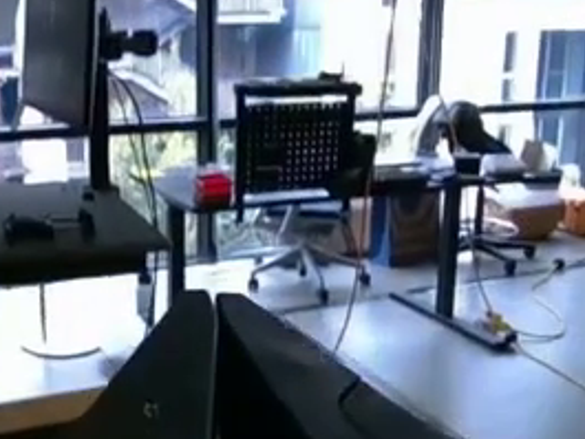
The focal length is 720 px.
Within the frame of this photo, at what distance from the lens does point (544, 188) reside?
5.20 meters

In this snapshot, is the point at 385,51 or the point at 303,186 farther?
the point at 385,51

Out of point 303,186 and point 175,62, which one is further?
point 175,62

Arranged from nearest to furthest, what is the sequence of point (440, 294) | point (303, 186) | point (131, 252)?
point (131, 252) → point (303, 186) → point (440, 294)

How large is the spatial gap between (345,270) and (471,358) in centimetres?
100.9

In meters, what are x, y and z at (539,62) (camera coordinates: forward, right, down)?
(5.246, 1.648, -1.078)

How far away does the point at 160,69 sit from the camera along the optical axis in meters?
4.02

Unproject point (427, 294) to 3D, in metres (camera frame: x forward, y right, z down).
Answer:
(3.867, 0.661, 0.380)

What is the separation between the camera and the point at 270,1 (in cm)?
423.8

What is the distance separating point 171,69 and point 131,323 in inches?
60.94

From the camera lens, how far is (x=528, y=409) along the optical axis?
2.85 m

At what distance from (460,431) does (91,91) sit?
201.8 cm

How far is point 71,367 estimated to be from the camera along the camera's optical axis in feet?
9.46

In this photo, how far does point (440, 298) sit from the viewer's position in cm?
365.9

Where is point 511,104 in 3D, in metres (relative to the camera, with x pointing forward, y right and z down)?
(5.184, 1.442, -0.784)

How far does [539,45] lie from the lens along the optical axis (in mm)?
5213

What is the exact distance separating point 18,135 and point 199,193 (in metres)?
1.51

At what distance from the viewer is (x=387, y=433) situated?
0.220ft

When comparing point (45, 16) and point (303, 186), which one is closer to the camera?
point (45, 16)

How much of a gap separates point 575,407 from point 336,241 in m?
1.56

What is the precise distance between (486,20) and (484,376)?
2727mm

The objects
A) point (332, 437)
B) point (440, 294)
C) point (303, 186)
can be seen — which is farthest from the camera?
point (440, 294)

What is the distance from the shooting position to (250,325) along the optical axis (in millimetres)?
91
